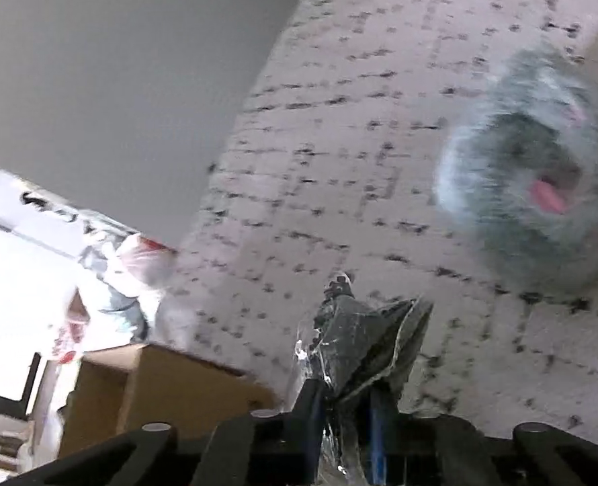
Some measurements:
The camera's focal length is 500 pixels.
1. What's the camera's distance to the surface at (240, 236) in cm?
Its depth is about 41.2 cm.
2. Distance of the surface at (277, 25) relative to the surface at (533, 138) in cm?
It comes to 144.5 cm.
3. The surface at (287, 221) farther than the surface at (533, 138) by in cm?
It's 21.0 cm farther away.
